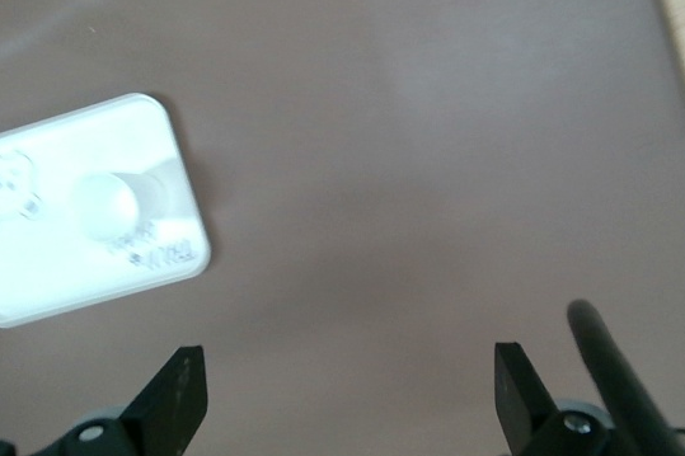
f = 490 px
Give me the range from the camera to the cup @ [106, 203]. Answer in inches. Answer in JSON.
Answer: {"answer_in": 20.1}
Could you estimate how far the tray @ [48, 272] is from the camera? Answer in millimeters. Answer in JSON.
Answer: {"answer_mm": 596}
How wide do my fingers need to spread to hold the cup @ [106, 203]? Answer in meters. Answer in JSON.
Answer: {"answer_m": 0.066}
